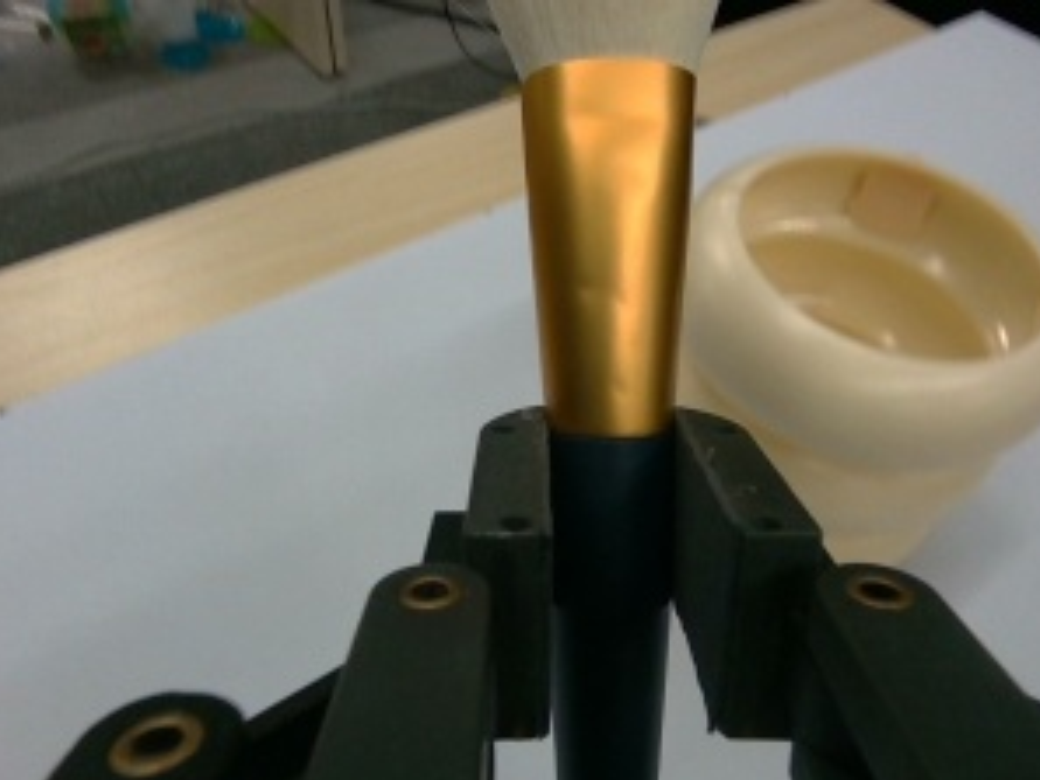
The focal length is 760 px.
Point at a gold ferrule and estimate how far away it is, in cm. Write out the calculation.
Location: (604, 106)
Opposite edges: (607, 61), (607, 435)
Span in the image = 435 − 61 = 374 px
Actual span ≈ 4.2 cm
Distance = focal length × actual span / span in the image = 760 × 4.2 / 374 = 8.5 cm
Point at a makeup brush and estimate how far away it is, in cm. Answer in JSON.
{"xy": [604, 54], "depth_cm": 8.4}
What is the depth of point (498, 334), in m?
0.30
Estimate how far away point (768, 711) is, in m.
0.08
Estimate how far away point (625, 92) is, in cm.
8.4
